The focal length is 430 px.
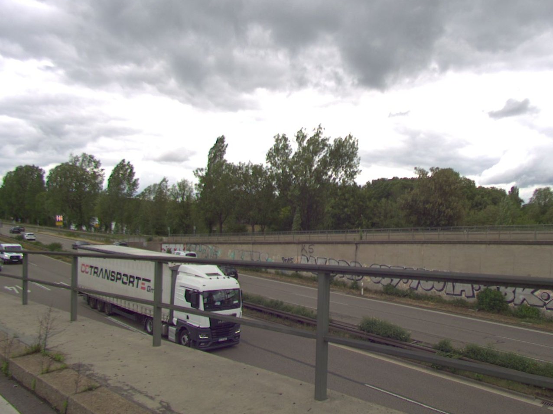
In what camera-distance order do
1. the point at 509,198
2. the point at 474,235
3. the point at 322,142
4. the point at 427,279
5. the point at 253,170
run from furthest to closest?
the point at 253,170
the point at 322,142
the point at 509,198
the point at 474,235
the point at 427,279

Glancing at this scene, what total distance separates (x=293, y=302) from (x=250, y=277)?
15.0 metres

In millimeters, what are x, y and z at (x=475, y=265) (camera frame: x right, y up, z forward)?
(15650, -4471, 32505)

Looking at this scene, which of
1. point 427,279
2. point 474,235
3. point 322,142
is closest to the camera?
point 427,279

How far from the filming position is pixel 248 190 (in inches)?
2633

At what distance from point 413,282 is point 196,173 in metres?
49.0

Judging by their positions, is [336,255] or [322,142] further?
[322,142]

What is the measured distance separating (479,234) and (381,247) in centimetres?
938

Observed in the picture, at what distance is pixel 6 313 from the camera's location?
25.2 feet

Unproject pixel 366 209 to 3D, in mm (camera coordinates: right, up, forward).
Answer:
(11469, -257, 53948)

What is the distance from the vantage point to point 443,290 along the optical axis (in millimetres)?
34452

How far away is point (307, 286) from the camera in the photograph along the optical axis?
140 ft

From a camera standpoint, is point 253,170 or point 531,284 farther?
point 253,170

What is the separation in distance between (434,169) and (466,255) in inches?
630

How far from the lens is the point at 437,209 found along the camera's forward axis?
145 feet

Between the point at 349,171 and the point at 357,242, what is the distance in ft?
102

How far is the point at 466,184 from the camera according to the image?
4486 cm

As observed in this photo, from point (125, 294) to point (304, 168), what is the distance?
40.5 meters

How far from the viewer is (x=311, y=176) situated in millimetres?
62726

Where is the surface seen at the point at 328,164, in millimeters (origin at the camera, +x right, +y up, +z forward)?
(8268, 6590, 68139)

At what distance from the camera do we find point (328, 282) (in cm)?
4324

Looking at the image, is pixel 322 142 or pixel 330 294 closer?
pixel 330 294

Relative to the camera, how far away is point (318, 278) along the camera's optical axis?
1757 inches
